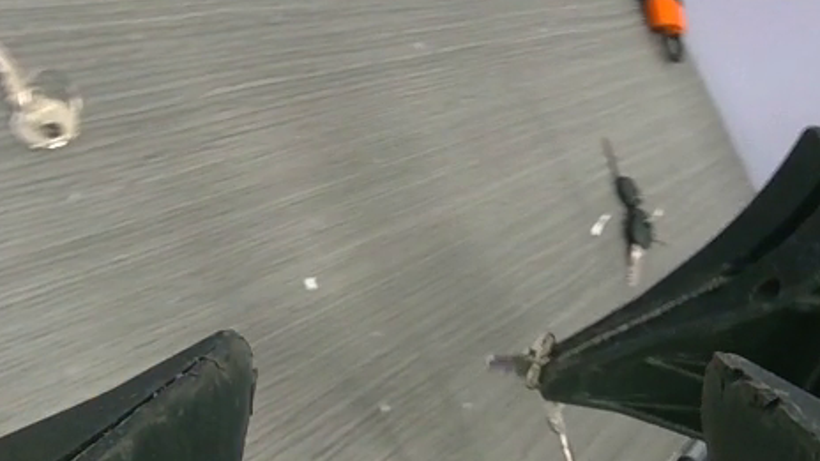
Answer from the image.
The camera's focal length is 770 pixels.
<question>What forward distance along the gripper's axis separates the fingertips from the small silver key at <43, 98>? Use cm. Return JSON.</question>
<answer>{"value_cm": 13.8}</answer>
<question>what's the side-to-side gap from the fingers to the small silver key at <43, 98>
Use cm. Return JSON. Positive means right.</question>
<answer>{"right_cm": -15.8}</answer>
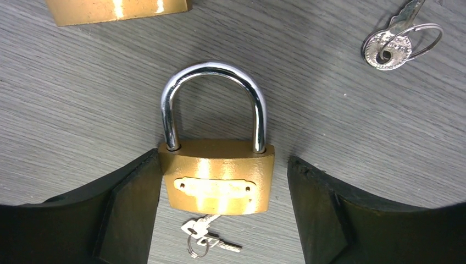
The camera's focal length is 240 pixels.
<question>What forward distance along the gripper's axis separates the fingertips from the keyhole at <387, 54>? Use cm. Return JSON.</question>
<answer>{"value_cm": 1.6}</answer>
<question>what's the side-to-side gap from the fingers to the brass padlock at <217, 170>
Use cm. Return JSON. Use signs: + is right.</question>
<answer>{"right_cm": -0.5}</answer>
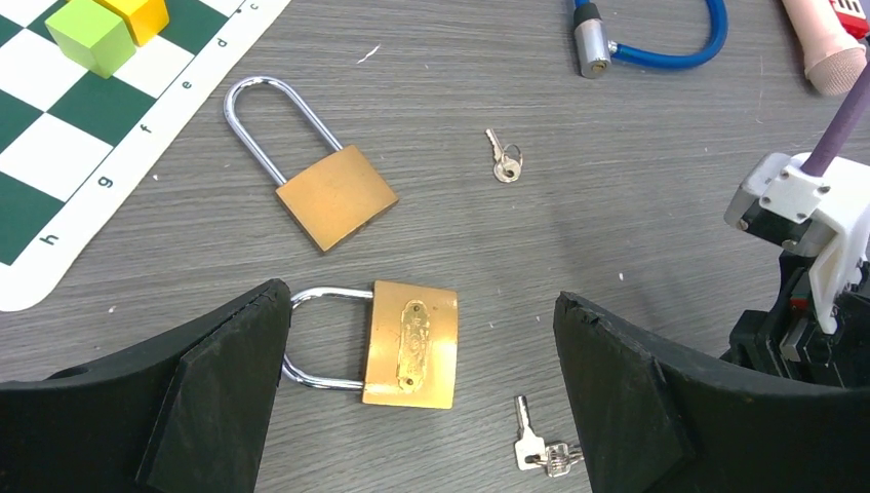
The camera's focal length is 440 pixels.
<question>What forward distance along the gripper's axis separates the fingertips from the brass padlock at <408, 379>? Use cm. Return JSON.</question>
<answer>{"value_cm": 1.5}</answer>
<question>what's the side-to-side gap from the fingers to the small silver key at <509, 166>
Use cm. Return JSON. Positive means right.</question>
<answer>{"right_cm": 5.7}</answer>
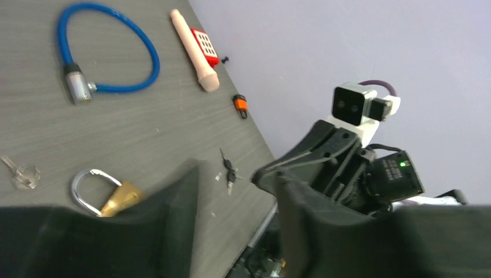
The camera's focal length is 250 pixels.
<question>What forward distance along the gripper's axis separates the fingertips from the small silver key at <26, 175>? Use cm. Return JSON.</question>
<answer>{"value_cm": 7.1}</answer>
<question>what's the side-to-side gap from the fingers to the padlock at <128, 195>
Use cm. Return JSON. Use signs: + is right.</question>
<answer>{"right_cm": -16.3}</answer>
